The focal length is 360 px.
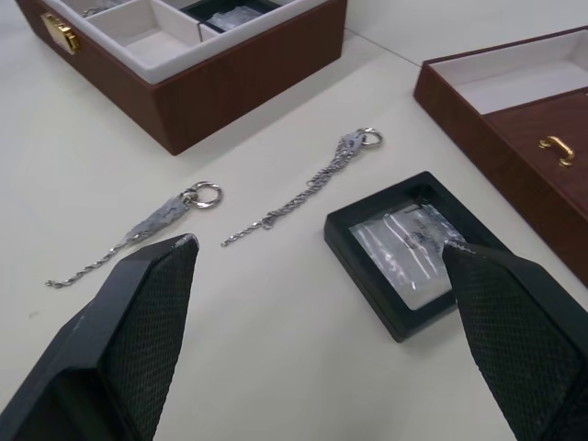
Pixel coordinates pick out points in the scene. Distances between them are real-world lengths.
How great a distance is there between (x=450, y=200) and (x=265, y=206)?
0.103m

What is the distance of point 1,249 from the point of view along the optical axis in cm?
19.2

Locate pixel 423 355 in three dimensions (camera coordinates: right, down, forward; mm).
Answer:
(58, 61, 162)

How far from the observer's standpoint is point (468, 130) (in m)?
0.230

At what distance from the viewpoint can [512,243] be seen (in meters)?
0.197

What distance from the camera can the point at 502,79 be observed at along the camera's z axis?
272mm

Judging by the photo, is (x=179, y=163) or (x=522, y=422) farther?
(x=179, y=163)

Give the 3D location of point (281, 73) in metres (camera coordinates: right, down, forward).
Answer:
(-0.010, -0.109, 0.263)

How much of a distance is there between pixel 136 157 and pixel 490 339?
0.223 meters

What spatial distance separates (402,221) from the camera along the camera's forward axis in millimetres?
198

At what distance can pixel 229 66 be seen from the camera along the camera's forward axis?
0.225 metres

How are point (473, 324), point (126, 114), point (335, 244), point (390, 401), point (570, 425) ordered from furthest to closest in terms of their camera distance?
1. point (126, 114)
2. point (335, 244)
3. point (390, 401)
4. point (473, 324)
5. point (570, 425)

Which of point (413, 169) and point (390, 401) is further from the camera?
point (413, 169)

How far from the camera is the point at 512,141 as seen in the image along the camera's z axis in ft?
0.673

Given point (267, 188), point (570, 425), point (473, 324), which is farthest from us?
point (267, 188)

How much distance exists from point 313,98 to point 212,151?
3.52 inches

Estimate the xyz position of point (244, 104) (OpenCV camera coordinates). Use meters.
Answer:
(-0.035, -0.083, 0.254)

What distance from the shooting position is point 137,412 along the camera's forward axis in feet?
0.209

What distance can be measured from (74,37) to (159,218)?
0.148 metres

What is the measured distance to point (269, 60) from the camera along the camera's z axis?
247mm

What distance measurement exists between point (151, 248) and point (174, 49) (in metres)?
0.274

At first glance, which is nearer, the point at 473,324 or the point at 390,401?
the point at 473,324

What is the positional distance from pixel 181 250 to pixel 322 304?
0.339 ft
